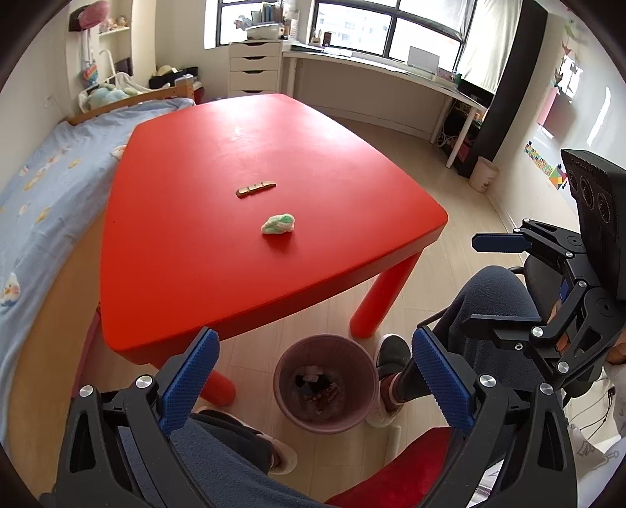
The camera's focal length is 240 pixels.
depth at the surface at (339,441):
0.52 m
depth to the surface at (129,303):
0.20 m
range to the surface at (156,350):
0.19 m
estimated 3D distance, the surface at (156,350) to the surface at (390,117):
2.29 m
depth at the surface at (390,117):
1.80 m
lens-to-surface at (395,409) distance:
0.51 m
